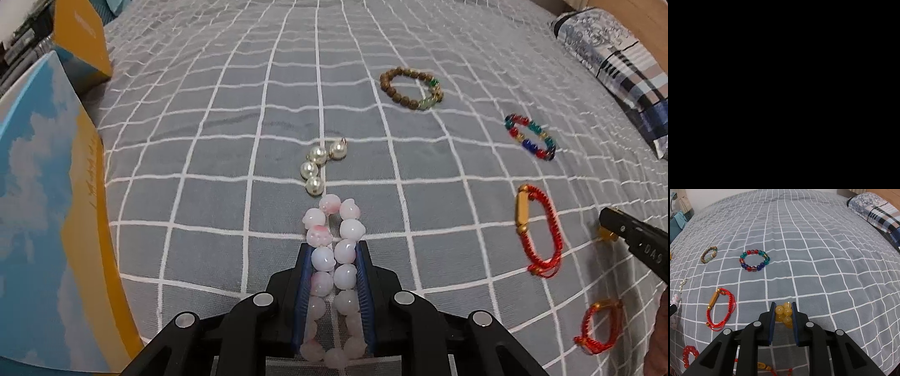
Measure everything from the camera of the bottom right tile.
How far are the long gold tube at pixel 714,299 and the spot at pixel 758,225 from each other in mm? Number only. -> 268
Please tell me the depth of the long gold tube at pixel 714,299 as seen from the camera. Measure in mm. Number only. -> 141
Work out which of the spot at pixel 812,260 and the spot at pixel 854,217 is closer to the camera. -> spot at pixel 812,260
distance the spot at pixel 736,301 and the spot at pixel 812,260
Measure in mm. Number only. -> 161
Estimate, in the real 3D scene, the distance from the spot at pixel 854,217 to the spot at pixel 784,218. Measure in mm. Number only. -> 500
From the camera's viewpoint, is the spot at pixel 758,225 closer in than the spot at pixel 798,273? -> nope
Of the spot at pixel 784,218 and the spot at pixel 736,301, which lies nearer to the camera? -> spot at pixel 736,301
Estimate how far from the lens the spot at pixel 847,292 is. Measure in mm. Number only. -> 153
